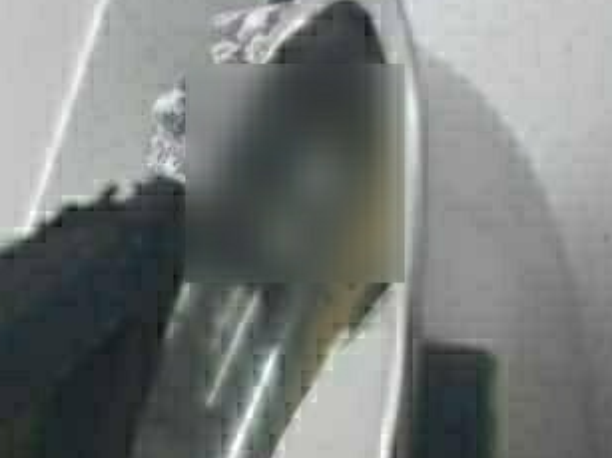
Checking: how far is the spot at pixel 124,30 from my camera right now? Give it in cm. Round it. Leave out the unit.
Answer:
65
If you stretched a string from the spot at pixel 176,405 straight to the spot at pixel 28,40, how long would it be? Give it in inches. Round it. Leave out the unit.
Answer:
14
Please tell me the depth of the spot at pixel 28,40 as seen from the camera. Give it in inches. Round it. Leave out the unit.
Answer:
26
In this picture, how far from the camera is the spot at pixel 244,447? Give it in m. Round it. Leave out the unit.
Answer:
0.35
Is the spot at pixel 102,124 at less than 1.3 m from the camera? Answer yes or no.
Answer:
yes
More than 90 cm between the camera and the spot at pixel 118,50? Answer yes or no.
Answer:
no
